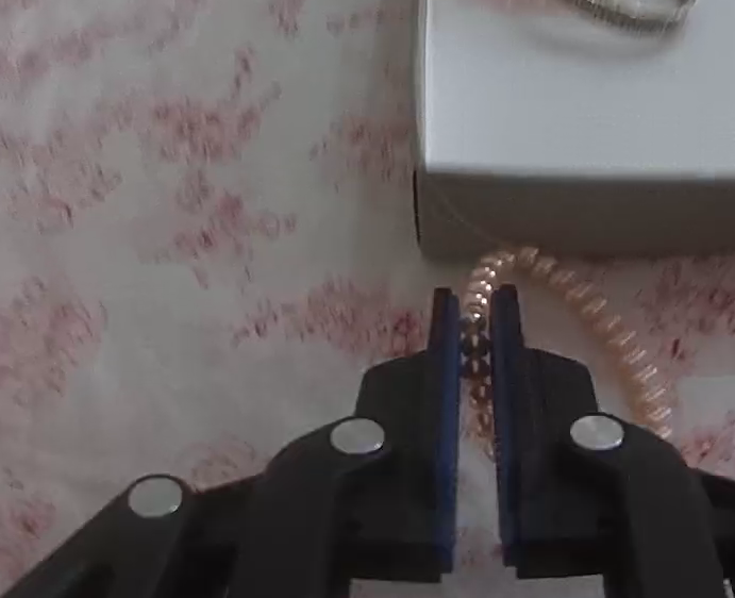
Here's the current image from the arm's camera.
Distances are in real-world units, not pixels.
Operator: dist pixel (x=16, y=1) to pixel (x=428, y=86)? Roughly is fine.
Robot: 215 mm
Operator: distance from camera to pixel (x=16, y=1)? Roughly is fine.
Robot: 254 mm
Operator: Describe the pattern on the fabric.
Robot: The fabric has a pinkish-red floral pattern on a pale background.
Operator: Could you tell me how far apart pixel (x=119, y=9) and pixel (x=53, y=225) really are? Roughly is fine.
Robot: 111 mm
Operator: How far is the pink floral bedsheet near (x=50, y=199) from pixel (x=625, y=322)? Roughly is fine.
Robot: 170 mm
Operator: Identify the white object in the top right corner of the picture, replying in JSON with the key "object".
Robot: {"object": "box"}
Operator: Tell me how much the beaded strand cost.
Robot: I can't tell what the beaded strand cost from the photo.
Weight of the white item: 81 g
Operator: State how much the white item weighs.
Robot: The white item weighs 81 g.
